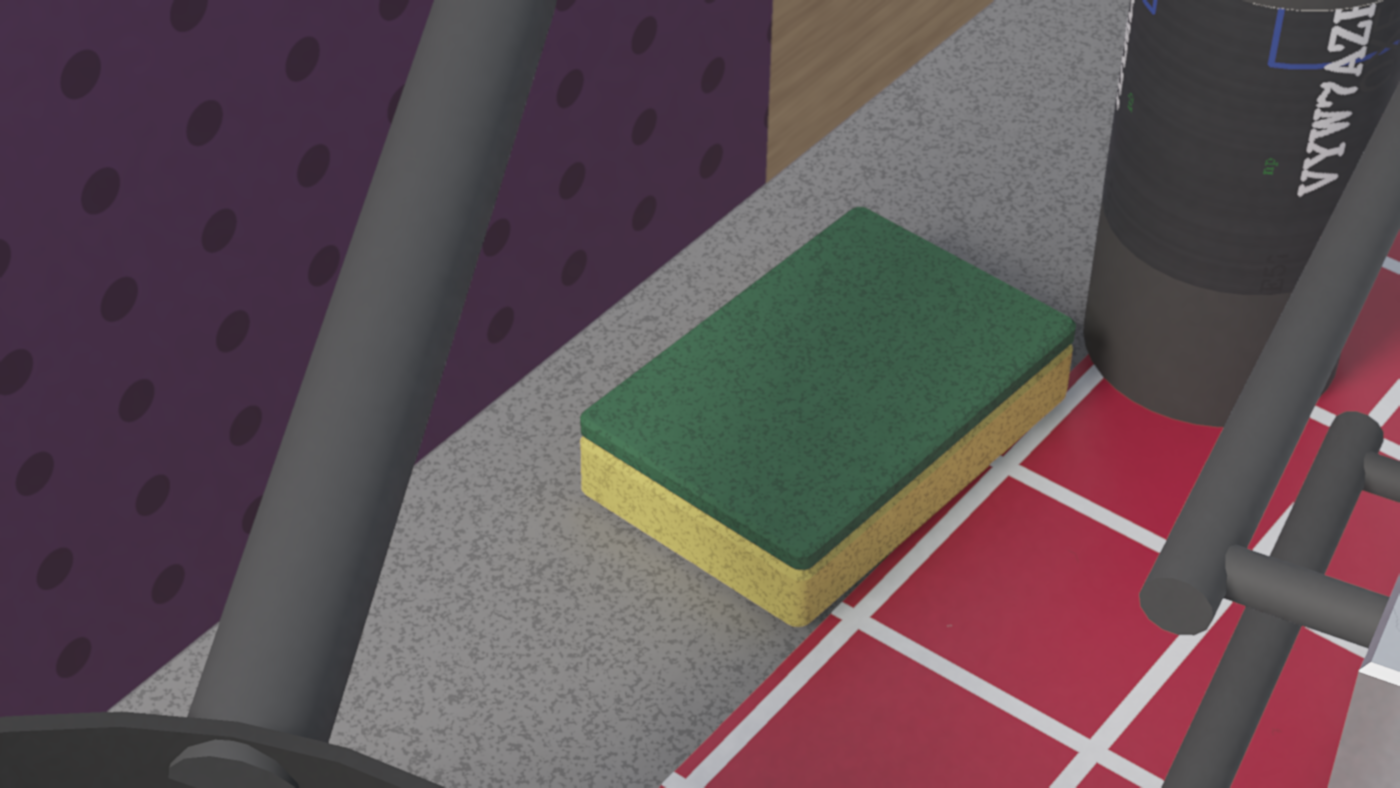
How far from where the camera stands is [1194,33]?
563mm

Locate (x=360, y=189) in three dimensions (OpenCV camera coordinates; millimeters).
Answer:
(-128, -77, 1038)

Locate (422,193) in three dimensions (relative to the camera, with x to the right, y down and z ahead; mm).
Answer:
(-48, -34, 472)

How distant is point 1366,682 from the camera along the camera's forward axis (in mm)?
328

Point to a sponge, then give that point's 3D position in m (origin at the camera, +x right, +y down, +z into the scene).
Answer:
(825, 412), at (0.027, 0.004, 0.594)

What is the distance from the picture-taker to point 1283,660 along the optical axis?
0.505 meters

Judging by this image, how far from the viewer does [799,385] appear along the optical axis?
0.600m

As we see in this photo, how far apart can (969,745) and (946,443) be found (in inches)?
2.71

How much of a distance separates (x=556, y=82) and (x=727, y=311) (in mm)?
512

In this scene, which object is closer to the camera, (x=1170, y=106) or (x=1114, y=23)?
(x=1170, y=106)

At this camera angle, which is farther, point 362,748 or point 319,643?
point 362,748

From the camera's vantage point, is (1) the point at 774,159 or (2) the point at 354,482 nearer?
(2) the point at 354,482

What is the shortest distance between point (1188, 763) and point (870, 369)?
0.488ft

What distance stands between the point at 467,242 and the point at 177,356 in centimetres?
54.0

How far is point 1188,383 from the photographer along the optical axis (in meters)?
0.621

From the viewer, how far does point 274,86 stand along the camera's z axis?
0.969m

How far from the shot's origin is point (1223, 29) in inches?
21.96

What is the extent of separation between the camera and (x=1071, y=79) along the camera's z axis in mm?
725
